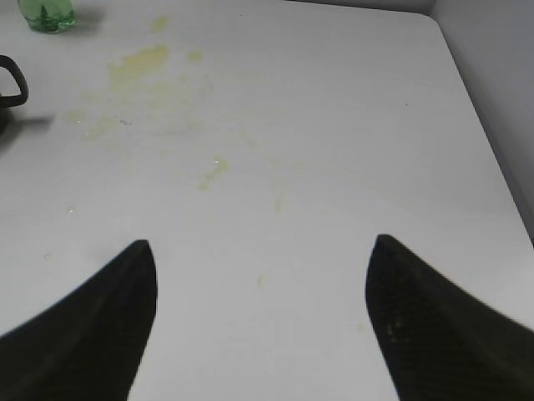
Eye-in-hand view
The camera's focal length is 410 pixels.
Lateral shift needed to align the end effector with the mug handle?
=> Roughly 9.0 in left for the mug handle.
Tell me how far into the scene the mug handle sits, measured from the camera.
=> Maybe 15.6 in.
